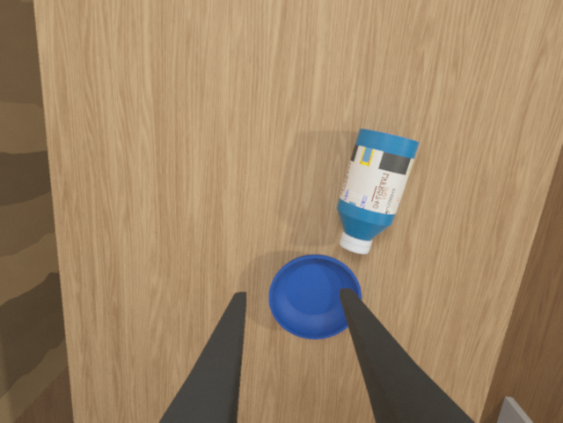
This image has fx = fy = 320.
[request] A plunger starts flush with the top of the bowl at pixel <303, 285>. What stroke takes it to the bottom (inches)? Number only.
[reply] 0.8
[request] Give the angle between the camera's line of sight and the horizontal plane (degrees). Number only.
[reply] 76
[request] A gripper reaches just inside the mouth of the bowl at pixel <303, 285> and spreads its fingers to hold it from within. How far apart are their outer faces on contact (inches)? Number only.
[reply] 3.6
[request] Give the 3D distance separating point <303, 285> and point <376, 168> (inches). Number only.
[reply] 6.0
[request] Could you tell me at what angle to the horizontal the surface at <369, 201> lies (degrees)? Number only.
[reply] 15
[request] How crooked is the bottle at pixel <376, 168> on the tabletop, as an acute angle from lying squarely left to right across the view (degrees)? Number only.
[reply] 77
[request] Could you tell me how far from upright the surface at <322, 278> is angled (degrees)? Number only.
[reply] 90
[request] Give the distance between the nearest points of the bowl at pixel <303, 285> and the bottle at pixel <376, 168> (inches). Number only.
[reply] 0.7
